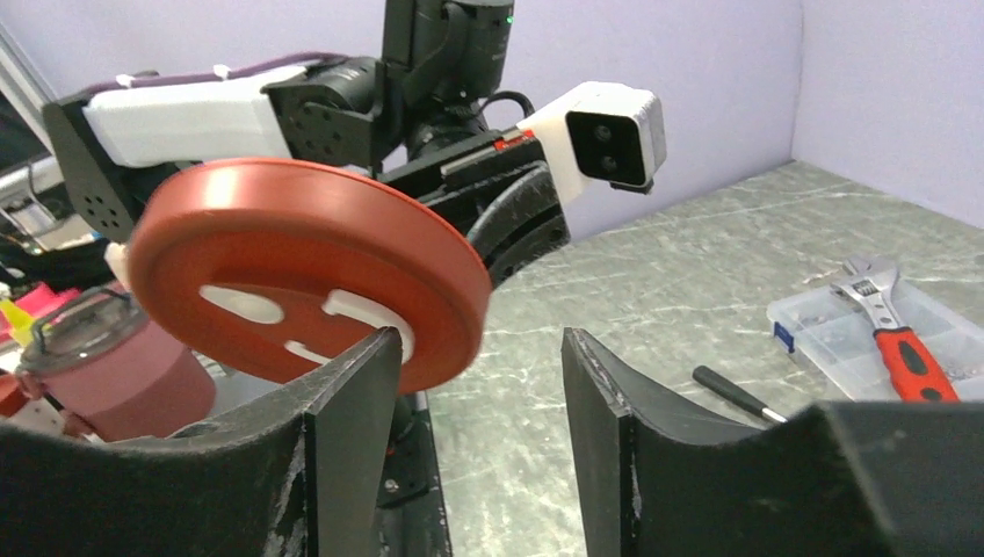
* **the red-handled wrench located at (894, 342) lateral offset:** Right 14 inches.
* **fingertips to the red-handled wrench located at (894, 342) along approach axis:** 6 inches.
